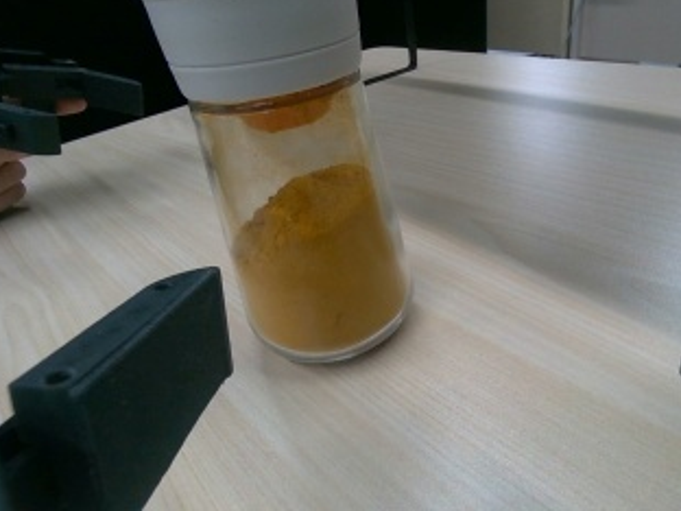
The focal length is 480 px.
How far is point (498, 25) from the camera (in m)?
1.888
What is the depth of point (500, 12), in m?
1.858
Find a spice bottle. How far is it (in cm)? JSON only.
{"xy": [260, 42], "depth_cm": 13.3}
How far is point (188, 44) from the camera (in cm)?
13.4
